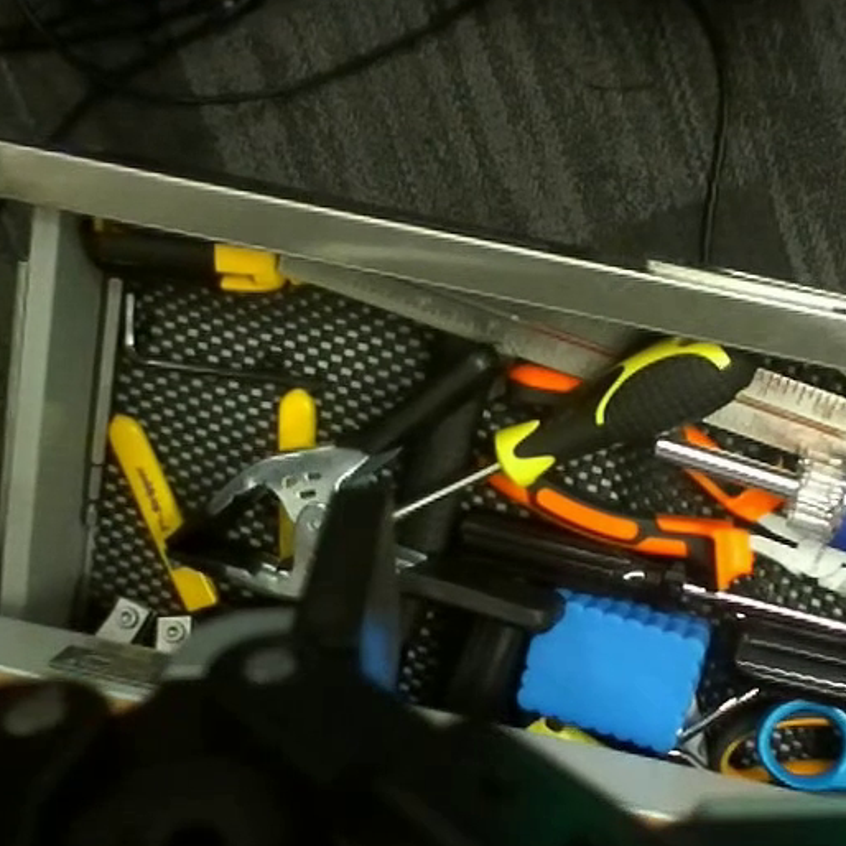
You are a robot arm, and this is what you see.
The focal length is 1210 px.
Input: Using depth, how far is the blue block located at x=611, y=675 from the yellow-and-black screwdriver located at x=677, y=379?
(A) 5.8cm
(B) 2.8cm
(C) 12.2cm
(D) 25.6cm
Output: C
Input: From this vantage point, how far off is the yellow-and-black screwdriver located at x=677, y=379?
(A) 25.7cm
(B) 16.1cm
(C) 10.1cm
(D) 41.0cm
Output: D
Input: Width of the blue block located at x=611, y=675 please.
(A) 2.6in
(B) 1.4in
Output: A
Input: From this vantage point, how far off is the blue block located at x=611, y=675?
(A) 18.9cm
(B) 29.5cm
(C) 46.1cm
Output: C
